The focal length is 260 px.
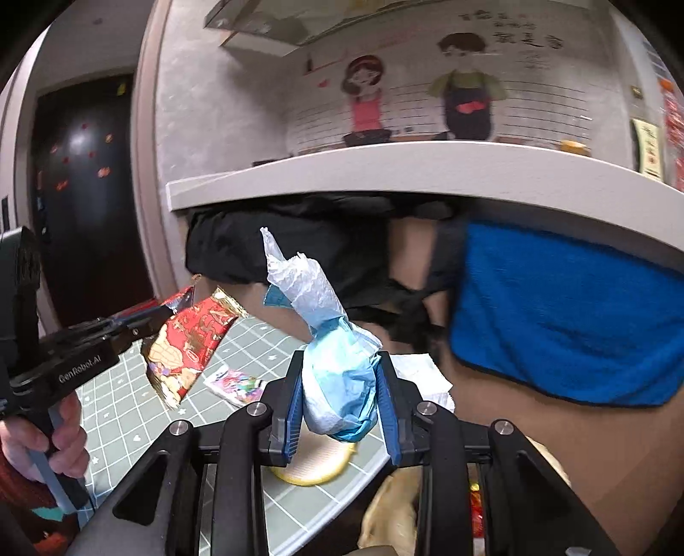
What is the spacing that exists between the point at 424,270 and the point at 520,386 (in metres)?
0.19

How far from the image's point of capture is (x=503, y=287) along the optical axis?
0.23 meters

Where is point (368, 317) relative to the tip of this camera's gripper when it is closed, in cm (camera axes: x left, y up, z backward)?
(-3.9, -0.3, -24.6)

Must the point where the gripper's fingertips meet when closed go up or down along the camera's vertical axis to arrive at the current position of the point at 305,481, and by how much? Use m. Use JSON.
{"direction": "down", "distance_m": 0.183}

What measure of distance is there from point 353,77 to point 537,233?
97.1cm

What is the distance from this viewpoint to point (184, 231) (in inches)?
32.02

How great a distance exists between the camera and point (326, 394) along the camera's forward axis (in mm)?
96

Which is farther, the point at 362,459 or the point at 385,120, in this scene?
the point at 385,120

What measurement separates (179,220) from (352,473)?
0.95m

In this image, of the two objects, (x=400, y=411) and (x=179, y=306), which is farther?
(x=179, y=306)

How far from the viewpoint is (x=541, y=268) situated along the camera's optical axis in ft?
0.65

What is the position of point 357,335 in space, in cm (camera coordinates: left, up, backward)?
(-0.7, -2.0, -11.5)

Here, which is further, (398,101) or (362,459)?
(398,101)

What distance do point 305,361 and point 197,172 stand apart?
1018 mm

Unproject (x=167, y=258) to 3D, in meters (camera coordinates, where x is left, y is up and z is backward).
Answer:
(0.644, 0.117, -0.819)

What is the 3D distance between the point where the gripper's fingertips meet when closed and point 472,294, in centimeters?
19.0

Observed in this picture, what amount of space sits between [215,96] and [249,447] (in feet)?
3.89

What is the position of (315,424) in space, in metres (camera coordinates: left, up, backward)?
(0.010, -0.055, -0.098)

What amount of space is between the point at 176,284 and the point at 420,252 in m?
0.93

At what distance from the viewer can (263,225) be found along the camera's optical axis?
0.44m

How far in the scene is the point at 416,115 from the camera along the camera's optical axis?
27.87 inches

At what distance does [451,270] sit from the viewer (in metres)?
0.24

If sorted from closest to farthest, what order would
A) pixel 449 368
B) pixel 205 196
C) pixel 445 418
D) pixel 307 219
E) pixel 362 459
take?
pixel 445 418, pixel 362 459, pixel 449 368, pixel 307 219, pixel 205 196

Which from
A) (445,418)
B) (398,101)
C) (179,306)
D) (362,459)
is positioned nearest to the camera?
(445,418)

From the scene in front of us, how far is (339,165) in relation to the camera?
291 mm

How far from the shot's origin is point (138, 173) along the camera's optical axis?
2.166ft

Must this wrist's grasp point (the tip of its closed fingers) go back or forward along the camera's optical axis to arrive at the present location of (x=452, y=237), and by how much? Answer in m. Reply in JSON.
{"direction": "forward", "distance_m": 0.108}
